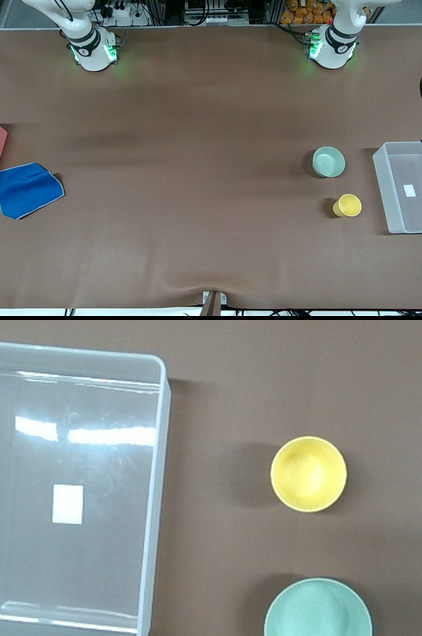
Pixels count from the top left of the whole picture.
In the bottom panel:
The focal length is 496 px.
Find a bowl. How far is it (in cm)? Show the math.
Pixel: (319, 631)
Opposite edges: (263, 631), (372, 631)
Size in pixels = 372 − 263 = 109 px
True size ≈ 12.7 cm
Depth = focal length × true size ÷ size in pixels = 496 × 12.7 ÷ 109 = 57.8 cm
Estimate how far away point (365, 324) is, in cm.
58.1
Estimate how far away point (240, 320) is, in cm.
58.0
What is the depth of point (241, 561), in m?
0.594
